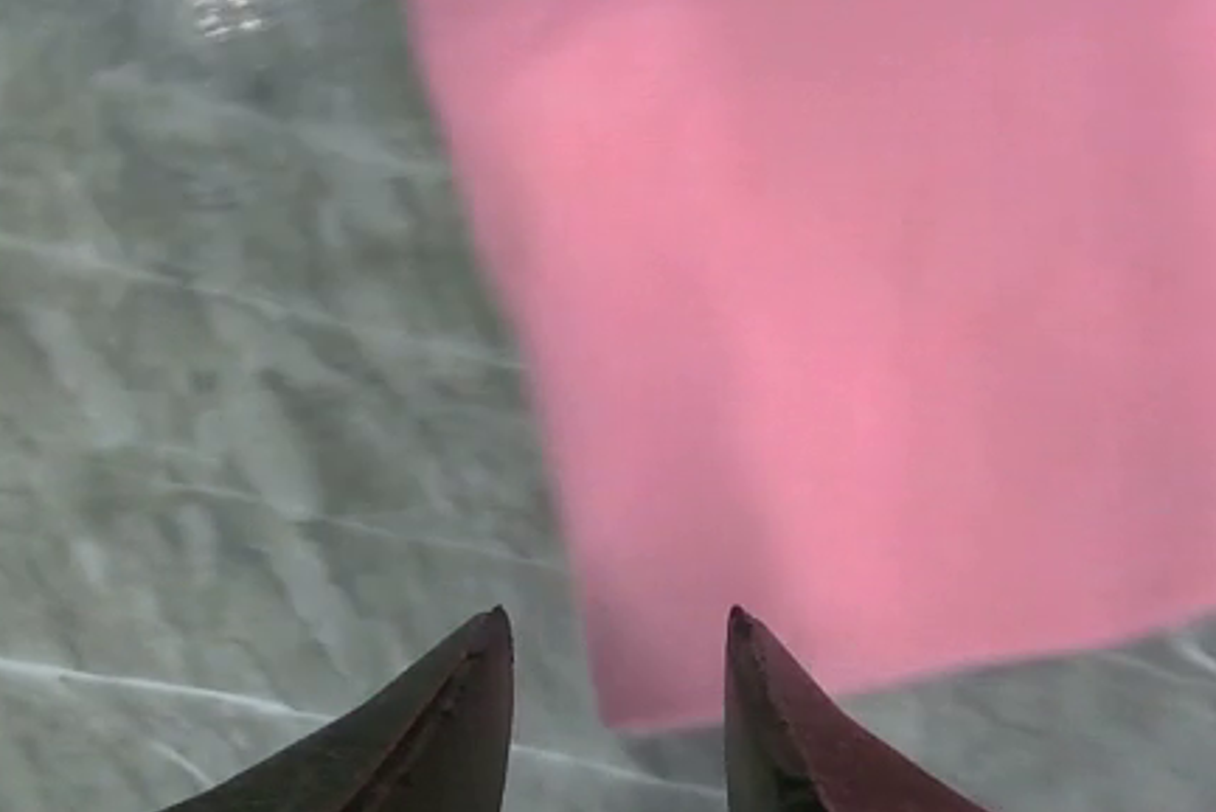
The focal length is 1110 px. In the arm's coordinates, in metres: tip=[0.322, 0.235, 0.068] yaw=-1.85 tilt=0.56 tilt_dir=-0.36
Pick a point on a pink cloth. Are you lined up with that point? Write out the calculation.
Pink cloth: pixel (1003, 234)
Going straight down, the gripper lands at: (612, 523)
Offset right in the image ≈ 0.065 m
Offset up in the image ≈ 0.051 m
Image right, in the arm's axes = (cos(yaw), sin(yaw)) = (cos(-1.85), sin(-1.85)) = (-0.276, -0.961)
Image up, in the arm's axes = (-sin(yaw), cos(yaw)) = (0.961, -0.276)
Move = offset right × image right + offset up × image up = 0.065 × (-0.276, -0.961) + 0.051 × (0.961, -0.276) = (0.031, -0.077) m
Goal = tip + move = (0.322, 0.235) + (0.031, -0.077) = (0.353, 0.158) m
Distance to move = √(0.031² + (-0.077)²) = 0.083 m
Lined up (within 0.02 m)? 0.083 ≥ 0.02, so no
